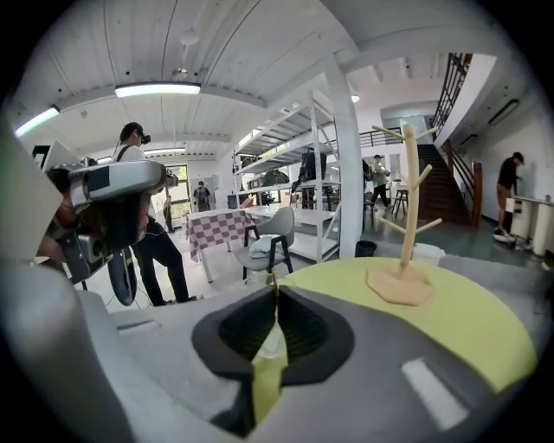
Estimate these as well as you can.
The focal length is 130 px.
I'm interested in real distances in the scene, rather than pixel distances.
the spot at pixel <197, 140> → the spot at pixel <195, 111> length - 117 cm
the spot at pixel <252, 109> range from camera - 234 cm
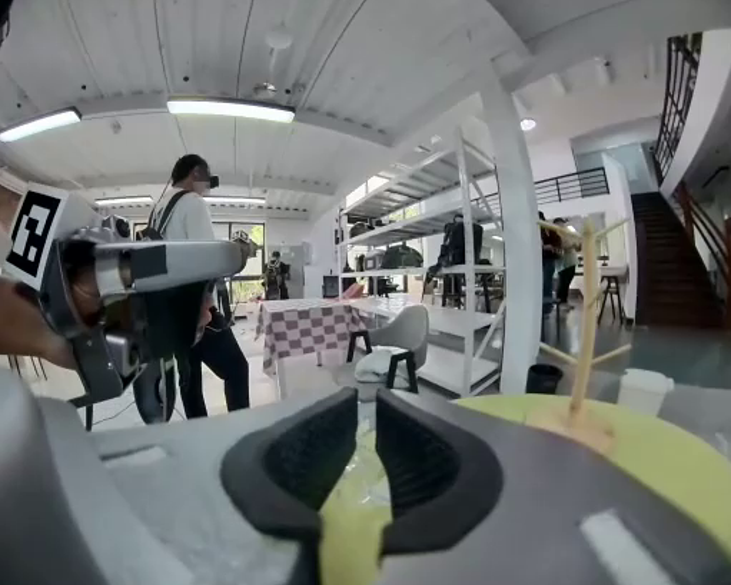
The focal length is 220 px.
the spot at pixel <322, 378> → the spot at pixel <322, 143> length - 321 cm
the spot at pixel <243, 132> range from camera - 227 cm
